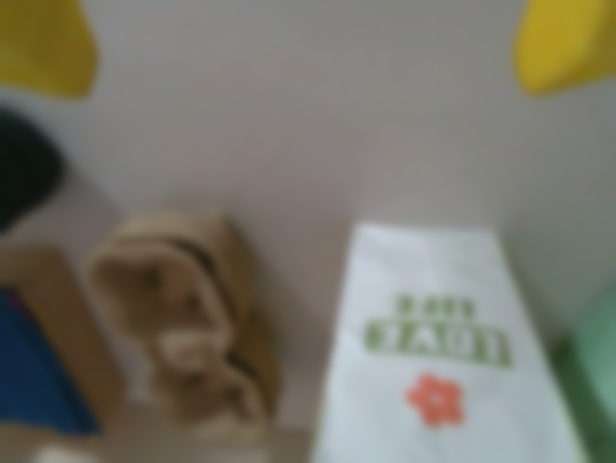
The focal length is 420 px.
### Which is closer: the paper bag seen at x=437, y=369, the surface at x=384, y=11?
paper bag seen at x=437, y=369

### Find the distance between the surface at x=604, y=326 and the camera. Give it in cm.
30.9

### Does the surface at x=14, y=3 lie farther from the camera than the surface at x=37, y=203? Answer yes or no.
No

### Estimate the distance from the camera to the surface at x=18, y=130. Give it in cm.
30.9

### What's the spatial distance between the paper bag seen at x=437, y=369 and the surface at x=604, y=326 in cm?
19.2

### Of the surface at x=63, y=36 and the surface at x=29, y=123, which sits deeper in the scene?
surface at x=29, y=123

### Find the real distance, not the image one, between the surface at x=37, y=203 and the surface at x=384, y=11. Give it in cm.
29.4

